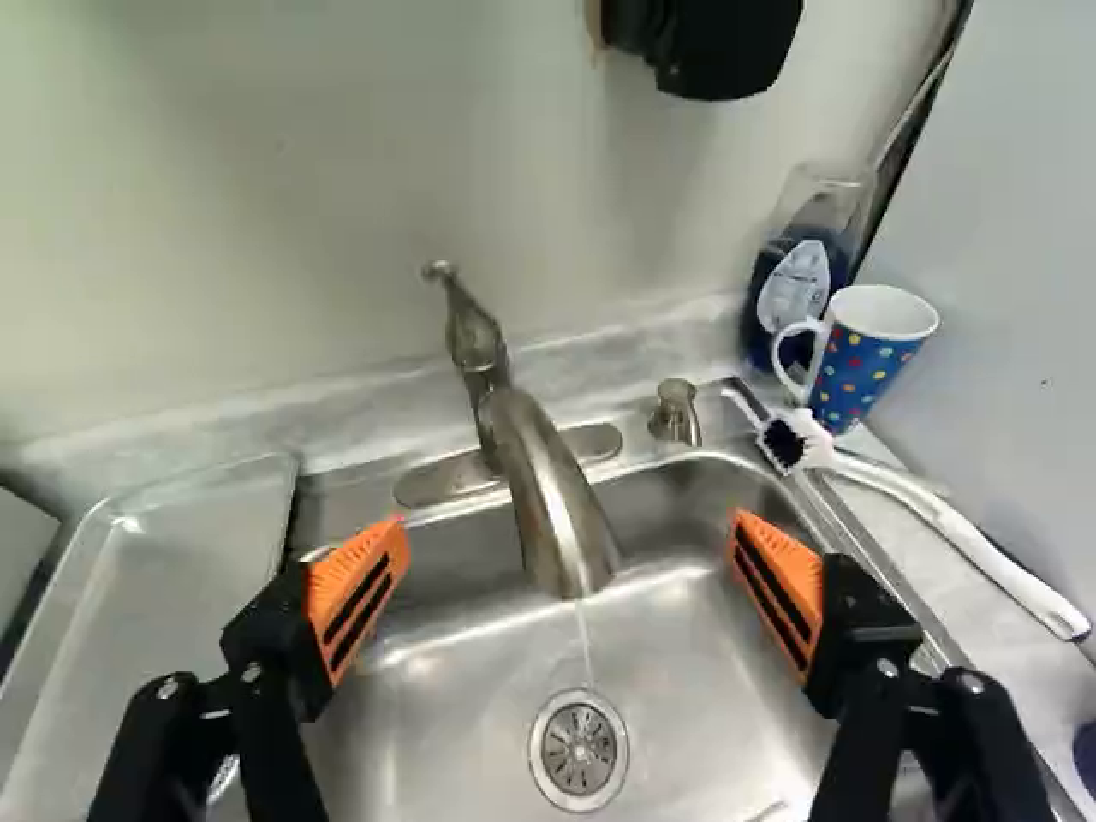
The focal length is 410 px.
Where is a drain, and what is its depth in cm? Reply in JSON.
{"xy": [581, 749], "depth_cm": 46.8}
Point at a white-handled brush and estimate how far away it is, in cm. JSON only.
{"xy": [956, 519], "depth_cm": 36.3}
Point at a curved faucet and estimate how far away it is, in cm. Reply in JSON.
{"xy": [557, 497], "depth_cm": 20.8}
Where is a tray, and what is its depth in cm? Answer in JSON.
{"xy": [170, 581], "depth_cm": 39.7}
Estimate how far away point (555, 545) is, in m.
0.202
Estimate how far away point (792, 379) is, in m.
0.473
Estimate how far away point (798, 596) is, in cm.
12.6
